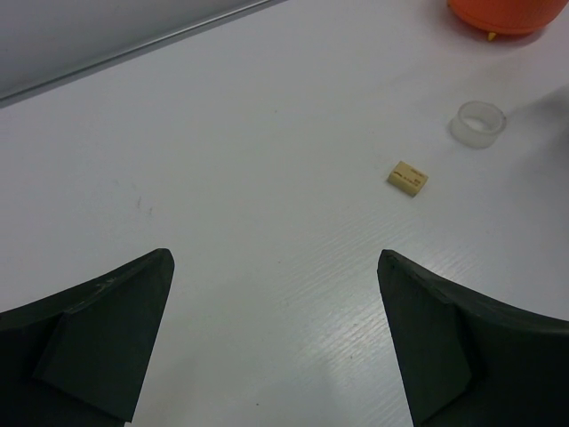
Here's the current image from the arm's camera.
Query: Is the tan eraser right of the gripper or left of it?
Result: Confirmed: right.
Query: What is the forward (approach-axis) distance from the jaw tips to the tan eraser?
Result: Something like 16.2 cm.
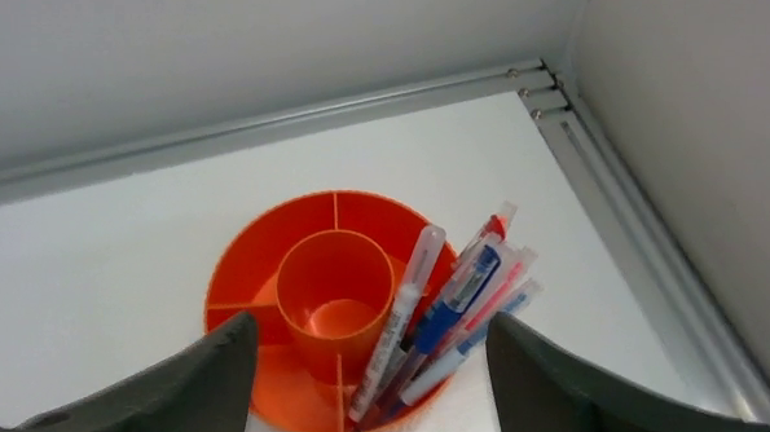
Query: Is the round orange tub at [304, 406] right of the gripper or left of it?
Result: Confirmed: left.
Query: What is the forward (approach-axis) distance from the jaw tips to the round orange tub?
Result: Something like 6.1 cm.
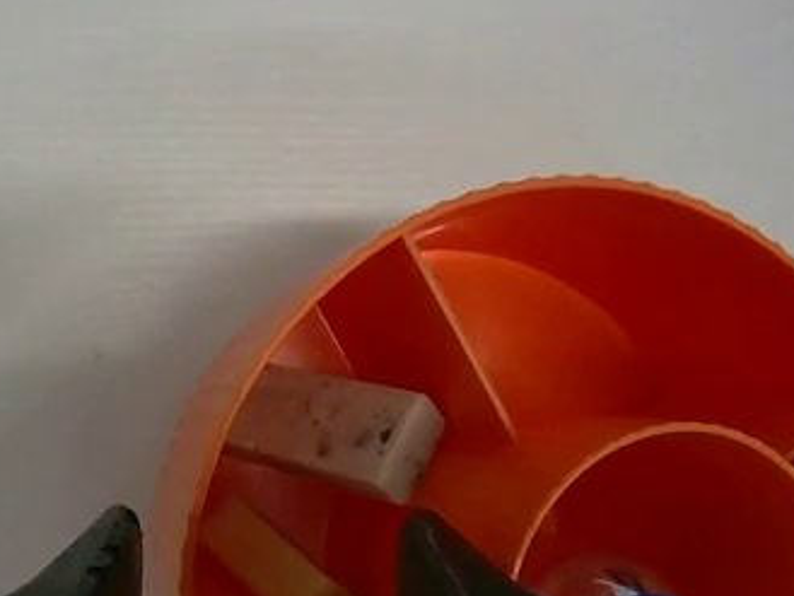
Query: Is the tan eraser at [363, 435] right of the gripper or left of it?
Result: Confirmed: right.
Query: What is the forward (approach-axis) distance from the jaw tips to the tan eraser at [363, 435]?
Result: Something like 3.0 cm.
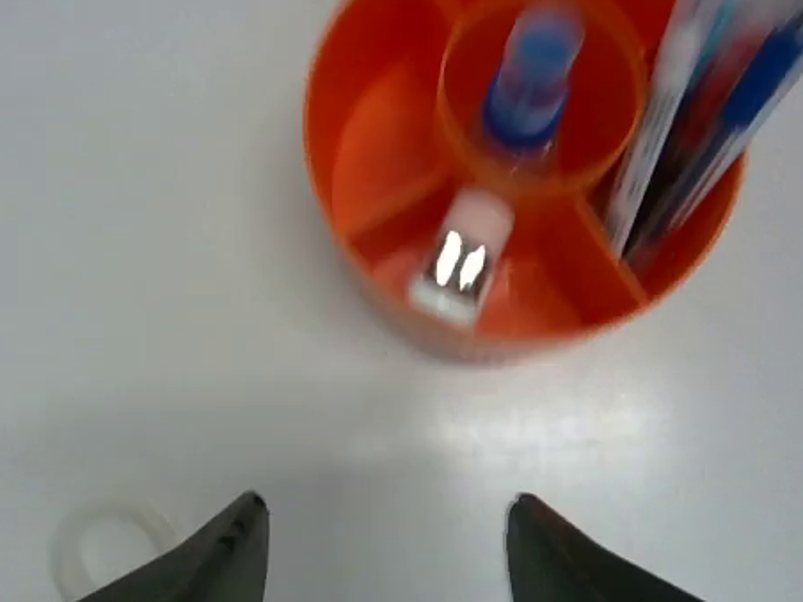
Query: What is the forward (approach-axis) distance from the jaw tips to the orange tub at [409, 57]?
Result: Something like 20.7 cm.
